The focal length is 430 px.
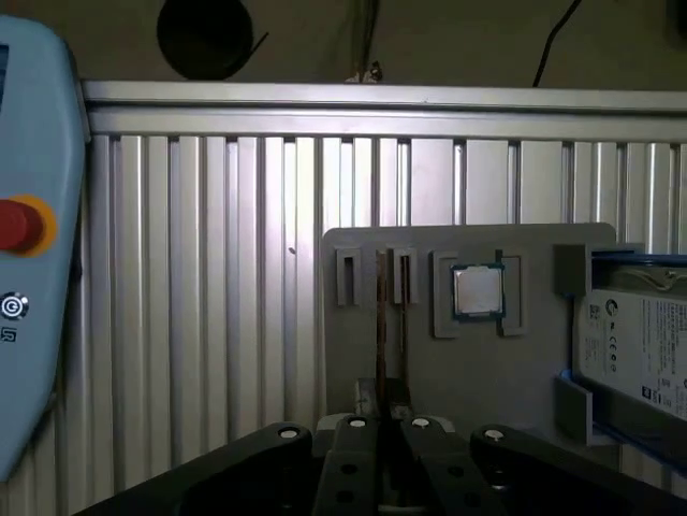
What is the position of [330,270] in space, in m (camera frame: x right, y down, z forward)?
(-0.009, 0.005, 0.286)

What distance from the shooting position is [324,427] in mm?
121

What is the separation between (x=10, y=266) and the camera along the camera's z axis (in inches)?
9.98

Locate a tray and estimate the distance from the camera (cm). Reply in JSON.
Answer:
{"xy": [537, 247], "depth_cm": 29.2}

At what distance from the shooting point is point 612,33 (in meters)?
1.138

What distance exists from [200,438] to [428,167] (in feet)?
0.807

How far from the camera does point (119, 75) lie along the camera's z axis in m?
1.076

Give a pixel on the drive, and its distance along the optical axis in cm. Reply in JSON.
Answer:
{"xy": [644, 356], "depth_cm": 22.6}

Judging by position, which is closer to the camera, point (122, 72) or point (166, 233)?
point (166, 233)

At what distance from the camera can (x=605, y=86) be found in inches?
44.83

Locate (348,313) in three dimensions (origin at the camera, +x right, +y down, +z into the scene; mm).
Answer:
(3, 34, 289)

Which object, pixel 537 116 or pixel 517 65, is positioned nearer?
pixel 537 116

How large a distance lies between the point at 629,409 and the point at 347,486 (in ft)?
0.756

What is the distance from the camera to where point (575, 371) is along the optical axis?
0.286 meters

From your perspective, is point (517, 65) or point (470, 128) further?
point (517, 65)

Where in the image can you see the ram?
(383, 324)

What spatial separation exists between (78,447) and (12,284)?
122 mm

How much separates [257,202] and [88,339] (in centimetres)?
15.0

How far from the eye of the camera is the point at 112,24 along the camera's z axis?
1069 mm

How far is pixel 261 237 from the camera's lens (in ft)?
0.961
